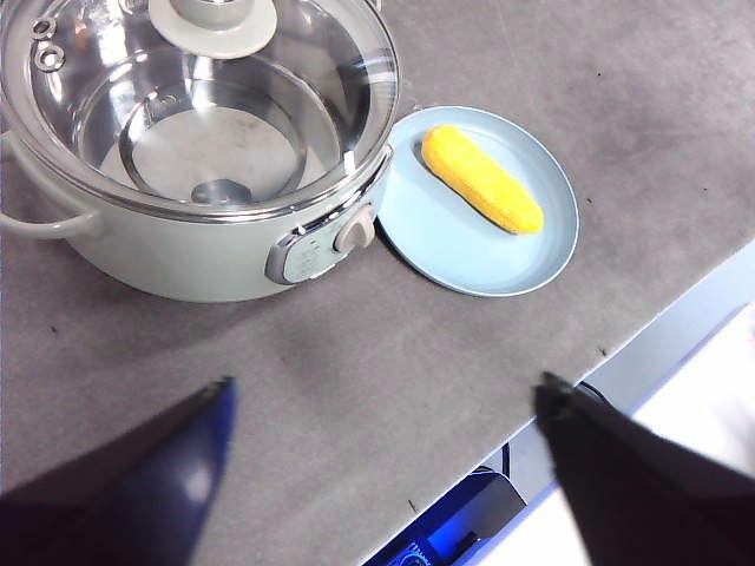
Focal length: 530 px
<question>To set a block down between the corn and the steamer in the image, which side of the steamer should it go on, right or left? Format: JSON</question>
<answer>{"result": "right"}</answer>
<question>Sorting the image centre and the steamer by x descending, which comes first, the centre or the object? Format: JSON</question>
<answer>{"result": "the centre"}</answer>
<question>With image rows numbered from the top starting at zero, is the row number of the corn larger than that of the lid? Format: JSON</question>
<answer>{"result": "yes"}</answer>
<question>If you rotated the image a half turn, which side of the lid would the corn be on, left or right? Format: JSON</question>
<answer>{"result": "left"}</answer>
